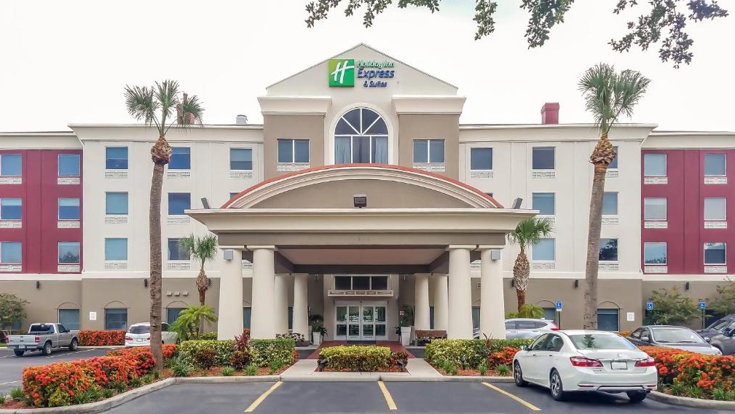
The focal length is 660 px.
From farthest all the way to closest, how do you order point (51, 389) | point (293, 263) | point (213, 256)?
point (213, 256) > point (293, 263) > point (51, 389)

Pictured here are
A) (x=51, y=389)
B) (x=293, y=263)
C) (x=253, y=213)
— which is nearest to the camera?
(x=51, y=389)

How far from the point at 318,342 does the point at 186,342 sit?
45.6 feet

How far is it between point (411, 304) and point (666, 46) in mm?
29300

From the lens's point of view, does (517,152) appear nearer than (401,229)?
No

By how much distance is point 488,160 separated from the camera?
39205 mm

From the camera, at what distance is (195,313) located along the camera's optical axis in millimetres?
31358

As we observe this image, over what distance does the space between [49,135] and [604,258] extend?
113 ft

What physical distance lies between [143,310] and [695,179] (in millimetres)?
34187

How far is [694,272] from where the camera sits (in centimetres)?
3984

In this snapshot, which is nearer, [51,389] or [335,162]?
[51,389]

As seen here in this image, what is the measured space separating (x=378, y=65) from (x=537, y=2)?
96.3ft

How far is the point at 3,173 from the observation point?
1601 inches

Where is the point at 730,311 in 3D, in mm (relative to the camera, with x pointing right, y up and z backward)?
(20796, -5992, -37690)

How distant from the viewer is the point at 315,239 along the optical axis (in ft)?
74.1

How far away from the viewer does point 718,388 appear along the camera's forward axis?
14.5m

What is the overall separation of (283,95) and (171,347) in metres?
20.1

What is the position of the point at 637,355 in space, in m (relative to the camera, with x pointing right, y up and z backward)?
(5.65, -3.11, -13.78)

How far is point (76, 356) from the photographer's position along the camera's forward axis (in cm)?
3200

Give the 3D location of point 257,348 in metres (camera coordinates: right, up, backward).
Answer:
(-3.56, -4.56, -21.21)

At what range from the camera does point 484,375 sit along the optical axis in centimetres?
1958

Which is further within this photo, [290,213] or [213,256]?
[213,256]

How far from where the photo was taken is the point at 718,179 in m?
40.2
